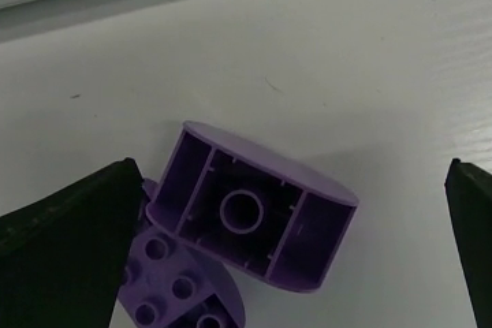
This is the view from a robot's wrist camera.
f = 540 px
1. Is the robot's tool lined up with the purple studded brick at (242,202), allowing 0.48 inches of error?
No
